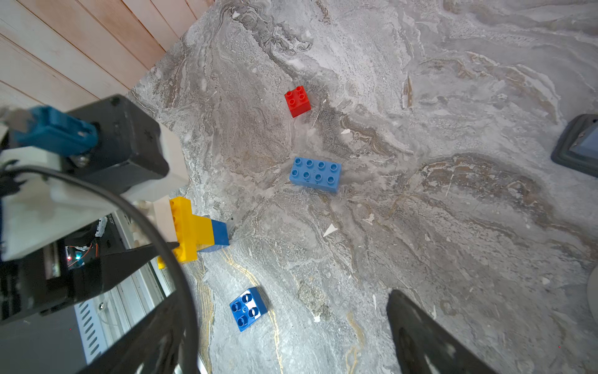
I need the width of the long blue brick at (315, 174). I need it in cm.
roughly 3.6 centimeters
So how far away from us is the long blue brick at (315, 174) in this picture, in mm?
Its depth is about 274 millimeters.
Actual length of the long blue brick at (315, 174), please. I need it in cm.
About 6.5 centimeters, I think.
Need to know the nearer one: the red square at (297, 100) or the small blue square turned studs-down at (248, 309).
The small blue square turned studs-down, by the look of it.
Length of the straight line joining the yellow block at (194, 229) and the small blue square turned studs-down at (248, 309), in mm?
I get 110 millimeters.
